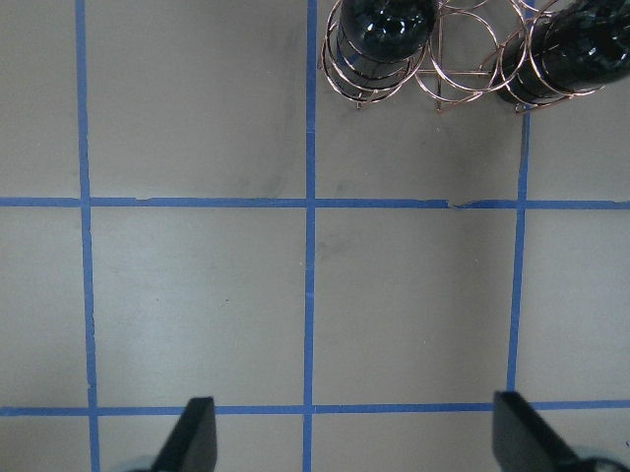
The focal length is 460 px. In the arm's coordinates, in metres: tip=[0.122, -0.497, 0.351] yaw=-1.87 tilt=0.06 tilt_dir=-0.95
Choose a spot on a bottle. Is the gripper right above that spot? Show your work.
Bottle: pixel (381, 33)
Spot straight below the gripper: (318, 272)
Gap right in the picture ≈ 0.042 m
Gap up in the picture ≈ 0.196 m
Picture right, in the arm's axes = (cos(yaw), sin(yaw)) = (cos(-1.87), sin(-1.87)) = (-0.295, -0.956)
Picture up, in the arm's axes = (-sin(yaw), cos(yaw)) = (0.956, -0.295)
Move = gap right * picture right + gap up * picture up = 0.042 * (-0.295, -0.956) + 0.196 * (0.956, -0.295) = (0.175, -0.098) m
Target = tip + move = (0.122, -0.497) + (0.175, -0.098) = (0.297, -0.595) m
Length of the move = sqrt(0.175^2 + (-0.098)^2) = 0.201 m
Lined up (within 0.02 m)? 0.201 >= 0.02, so no
